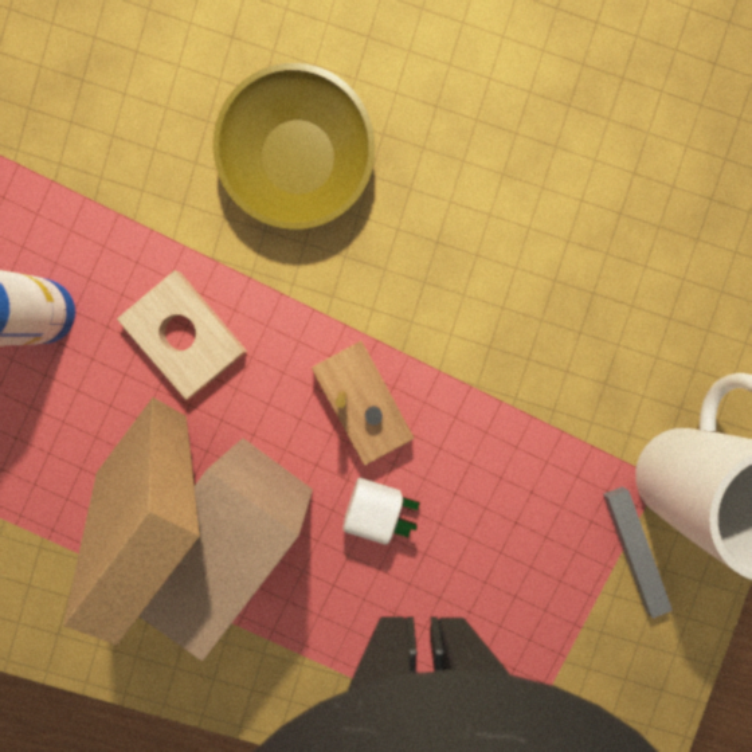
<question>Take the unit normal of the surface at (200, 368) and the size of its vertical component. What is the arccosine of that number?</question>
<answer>roughly 0°</answer>
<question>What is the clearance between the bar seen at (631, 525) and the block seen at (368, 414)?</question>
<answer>roughly 156 millimetres</answer>
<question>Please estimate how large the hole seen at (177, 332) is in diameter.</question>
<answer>roughly 27 millimetres</answer>
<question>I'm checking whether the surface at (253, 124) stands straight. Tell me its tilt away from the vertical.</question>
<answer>roughly 51°</answer>
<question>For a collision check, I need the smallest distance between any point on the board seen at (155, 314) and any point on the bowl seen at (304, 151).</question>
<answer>roughly 67 millimetres</answer>
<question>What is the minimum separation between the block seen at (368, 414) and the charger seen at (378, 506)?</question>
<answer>roughly 13 millimetres</answer>
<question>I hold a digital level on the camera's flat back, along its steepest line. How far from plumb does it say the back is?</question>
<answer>roughly 86°</answer>
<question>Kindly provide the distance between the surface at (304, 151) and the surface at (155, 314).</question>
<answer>roughly 160 millimetres</answer>
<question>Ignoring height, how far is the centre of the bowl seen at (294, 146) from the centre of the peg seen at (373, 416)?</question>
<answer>roughly 194 millimetres</answer>
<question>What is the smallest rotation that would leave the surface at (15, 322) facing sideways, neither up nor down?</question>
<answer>roughly 0°</answer>
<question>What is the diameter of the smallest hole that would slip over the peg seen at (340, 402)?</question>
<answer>roughly 7 millimetres</answer>
